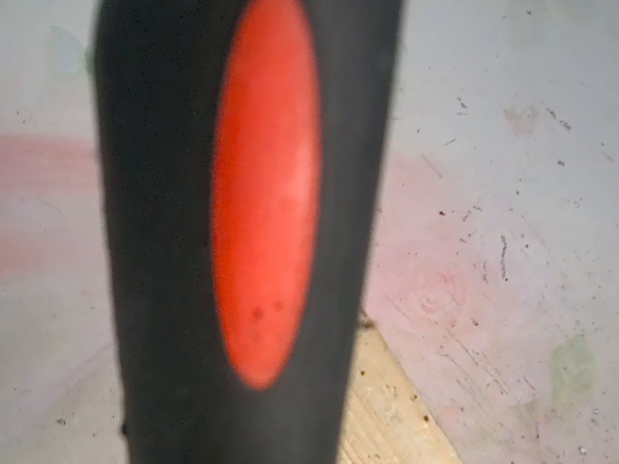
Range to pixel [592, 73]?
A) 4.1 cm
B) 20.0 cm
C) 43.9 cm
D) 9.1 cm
C) 43.9 cm
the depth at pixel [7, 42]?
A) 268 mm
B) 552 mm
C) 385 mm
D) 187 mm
A) 268 mm
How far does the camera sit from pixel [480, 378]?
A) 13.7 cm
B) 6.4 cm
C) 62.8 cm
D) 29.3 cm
D) 29.3 cm
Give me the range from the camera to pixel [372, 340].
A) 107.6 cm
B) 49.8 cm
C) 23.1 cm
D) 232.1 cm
C) 23.1 cm
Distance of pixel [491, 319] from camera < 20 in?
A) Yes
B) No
A) Yes
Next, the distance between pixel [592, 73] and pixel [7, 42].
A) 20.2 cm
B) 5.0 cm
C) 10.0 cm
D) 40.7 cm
D) 40.7 cm
